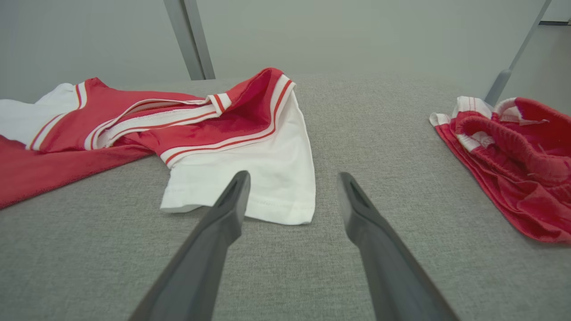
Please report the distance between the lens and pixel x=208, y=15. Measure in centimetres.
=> 56.3 cm
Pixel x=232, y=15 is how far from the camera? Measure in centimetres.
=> 56.5 cm
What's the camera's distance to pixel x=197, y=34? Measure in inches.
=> 23.2 in
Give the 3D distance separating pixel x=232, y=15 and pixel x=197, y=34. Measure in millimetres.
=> 110 mm
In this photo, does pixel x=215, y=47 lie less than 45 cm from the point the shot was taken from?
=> No
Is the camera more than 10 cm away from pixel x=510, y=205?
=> Yes
